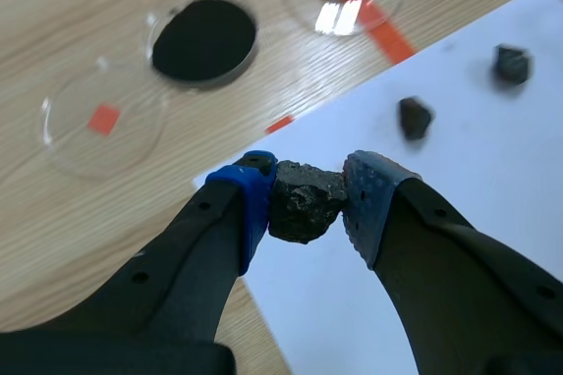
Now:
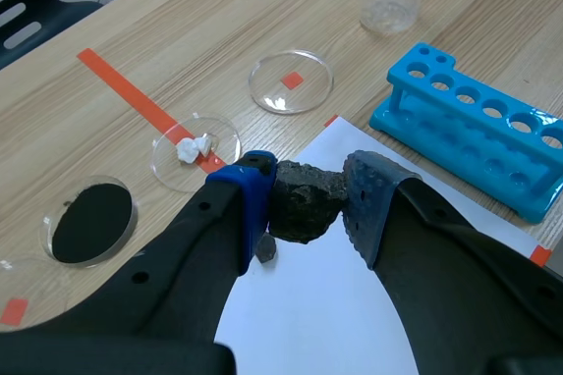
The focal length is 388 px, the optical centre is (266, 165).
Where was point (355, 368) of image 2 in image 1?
hidden
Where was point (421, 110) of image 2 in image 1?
out of view
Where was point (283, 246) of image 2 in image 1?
[436, 128]
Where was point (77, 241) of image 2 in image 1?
[182, 58]
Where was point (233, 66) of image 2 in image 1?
out of view
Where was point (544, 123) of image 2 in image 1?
out of view
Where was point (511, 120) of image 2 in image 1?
out of view
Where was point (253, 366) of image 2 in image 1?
hidden
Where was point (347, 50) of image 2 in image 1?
out of view
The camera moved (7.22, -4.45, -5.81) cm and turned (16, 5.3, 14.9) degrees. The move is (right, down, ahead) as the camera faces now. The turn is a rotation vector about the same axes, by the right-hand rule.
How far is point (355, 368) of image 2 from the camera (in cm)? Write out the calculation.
In image 1: hidden, so can't triangulate
Depth by eye ~ 26.3 cm
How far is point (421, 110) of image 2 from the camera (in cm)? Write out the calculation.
In image 1: out of view, so can't triangulate
Depth by eye ~ 35.3 cm
